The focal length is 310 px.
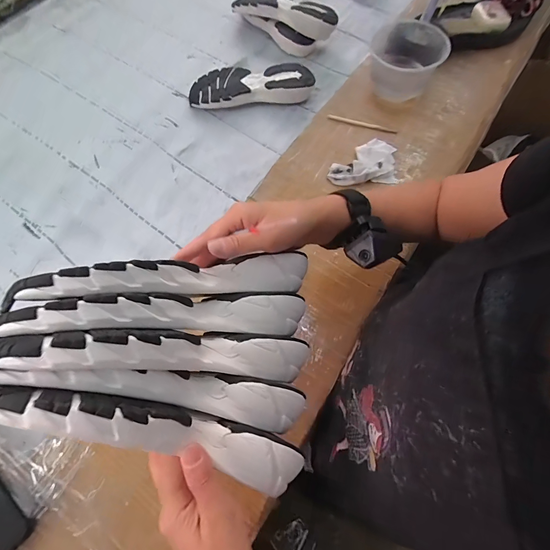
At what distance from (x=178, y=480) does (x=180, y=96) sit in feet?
2.239

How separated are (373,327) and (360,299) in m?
0.103

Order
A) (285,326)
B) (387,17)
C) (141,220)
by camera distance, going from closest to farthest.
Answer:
1. (285,326)
2. (141,220)
3. (387,17)

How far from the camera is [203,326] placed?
0.258 metres

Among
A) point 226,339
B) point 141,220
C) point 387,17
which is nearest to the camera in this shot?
point 226,339

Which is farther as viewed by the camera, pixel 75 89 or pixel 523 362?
pixel 75 89

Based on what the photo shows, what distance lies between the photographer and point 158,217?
54.0cm

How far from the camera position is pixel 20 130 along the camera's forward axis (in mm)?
606

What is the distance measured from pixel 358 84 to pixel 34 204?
0.647m

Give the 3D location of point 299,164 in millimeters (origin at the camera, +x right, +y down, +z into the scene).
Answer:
(41, -190, 534)

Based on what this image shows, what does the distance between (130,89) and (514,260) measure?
746 mm

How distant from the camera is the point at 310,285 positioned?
0.463m

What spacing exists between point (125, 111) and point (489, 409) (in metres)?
0.742

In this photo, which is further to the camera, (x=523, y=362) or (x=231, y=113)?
(x=231, y=113)

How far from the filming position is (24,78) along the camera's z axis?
0.662 metres

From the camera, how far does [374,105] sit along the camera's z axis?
23.28 inches

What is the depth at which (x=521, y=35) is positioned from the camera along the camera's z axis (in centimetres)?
65.9

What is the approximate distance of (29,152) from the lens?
0.587 meters

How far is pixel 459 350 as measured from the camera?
198 millimetres

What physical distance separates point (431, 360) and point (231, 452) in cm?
16.3

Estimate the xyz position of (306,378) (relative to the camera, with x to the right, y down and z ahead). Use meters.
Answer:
(0.041, 0.134, 0.411)

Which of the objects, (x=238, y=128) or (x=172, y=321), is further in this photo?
(x=238, y=128)

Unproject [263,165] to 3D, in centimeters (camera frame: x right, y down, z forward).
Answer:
(-2.2, -20.5, 57.7)
